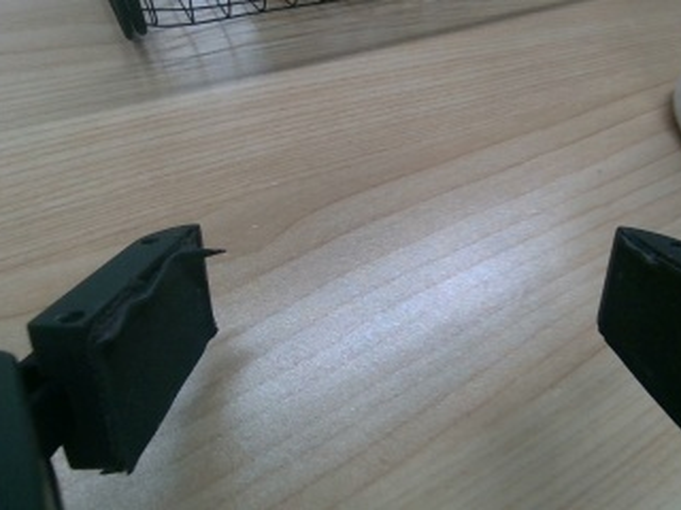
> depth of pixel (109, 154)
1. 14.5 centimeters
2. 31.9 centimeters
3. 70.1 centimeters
1
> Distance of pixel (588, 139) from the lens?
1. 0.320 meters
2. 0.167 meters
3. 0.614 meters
2
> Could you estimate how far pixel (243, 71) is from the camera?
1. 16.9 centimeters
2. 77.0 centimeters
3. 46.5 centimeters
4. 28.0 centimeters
1
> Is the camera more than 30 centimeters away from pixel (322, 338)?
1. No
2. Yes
1
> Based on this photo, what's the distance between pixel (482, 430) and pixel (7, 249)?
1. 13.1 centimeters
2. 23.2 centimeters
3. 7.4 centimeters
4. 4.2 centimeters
1
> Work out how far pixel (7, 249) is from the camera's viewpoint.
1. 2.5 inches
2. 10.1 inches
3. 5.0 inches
3
